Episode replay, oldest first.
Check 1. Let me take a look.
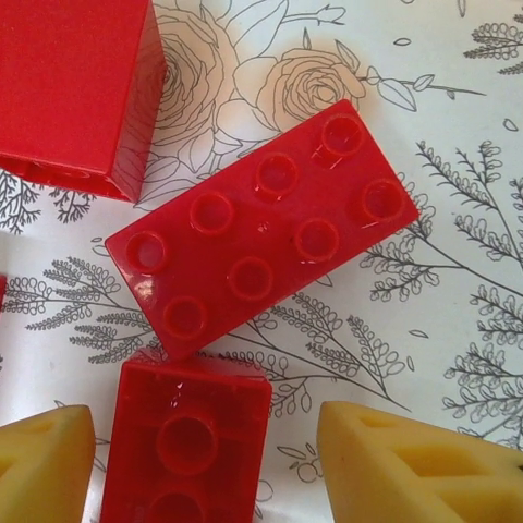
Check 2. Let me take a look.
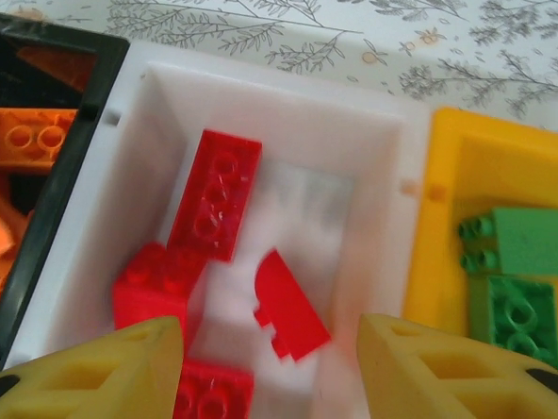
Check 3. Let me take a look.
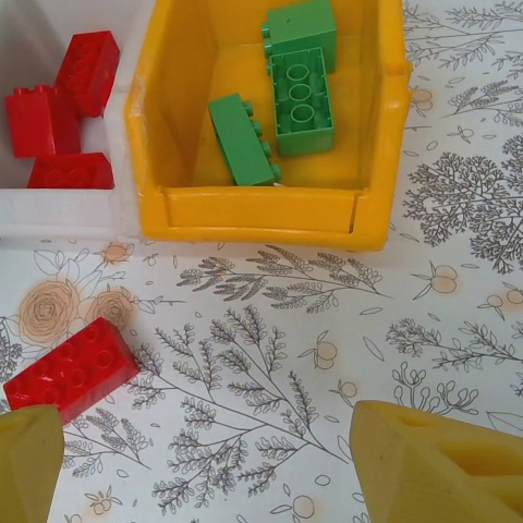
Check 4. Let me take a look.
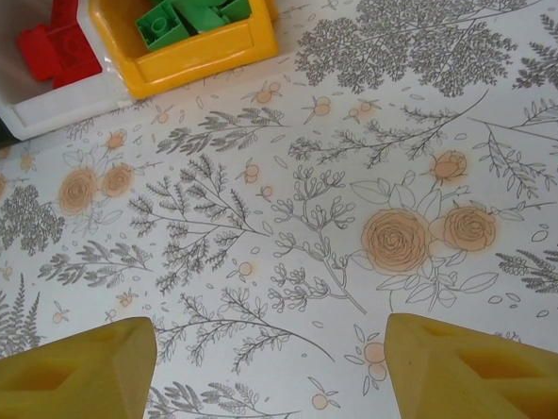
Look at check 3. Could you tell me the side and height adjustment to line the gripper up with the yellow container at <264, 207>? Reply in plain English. I'd say 1.2 inches right and 0.4 inches up.
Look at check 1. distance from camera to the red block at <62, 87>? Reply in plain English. It's roughly 3.3 inches from the lens.
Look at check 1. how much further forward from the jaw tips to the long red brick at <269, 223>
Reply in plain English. The long red brick at <269, 223> is 0.7 inches ahead.
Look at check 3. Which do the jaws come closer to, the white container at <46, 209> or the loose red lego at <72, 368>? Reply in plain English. The loose red lego is the nearer one.
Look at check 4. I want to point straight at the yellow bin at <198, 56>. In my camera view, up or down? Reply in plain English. Up, in its own frame.
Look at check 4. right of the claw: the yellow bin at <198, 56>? No
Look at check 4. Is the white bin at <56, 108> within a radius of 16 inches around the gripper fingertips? Yes
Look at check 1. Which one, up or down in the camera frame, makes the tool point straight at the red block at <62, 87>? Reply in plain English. Up, in the camera frame.
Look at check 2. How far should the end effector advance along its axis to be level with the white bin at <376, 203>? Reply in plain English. Approx. 2.5 inches.
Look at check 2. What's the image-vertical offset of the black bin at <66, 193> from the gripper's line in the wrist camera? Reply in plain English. That's 0.6 inches up, gripper frame.
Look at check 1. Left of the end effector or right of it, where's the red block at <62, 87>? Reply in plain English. Confirmed: left.
